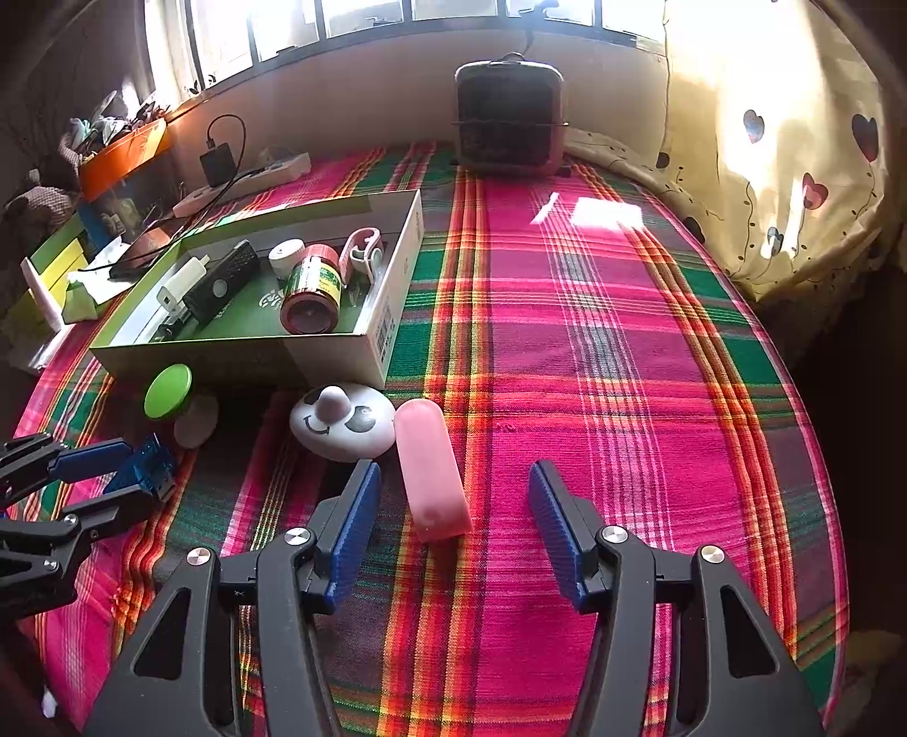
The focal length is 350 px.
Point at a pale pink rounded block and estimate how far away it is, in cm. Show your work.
Position in the image: (436, 497)
Opposite edges: (402, 475), (456, 462)
Size in pixels = sqrt((456 - 402)**2 + (475 - 462)**2) = 56 px
Real size ~ 1.8 cm
Distance = focal length * real size / size in pixels = 350 * 1.8 / 56 = 11.2 cm
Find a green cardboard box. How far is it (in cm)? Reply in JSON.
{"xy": [244, 346], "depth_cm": 13.7}
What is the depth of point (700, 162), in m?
0.326
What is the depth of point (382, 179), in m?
0.347
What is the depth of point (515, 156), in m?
0.299
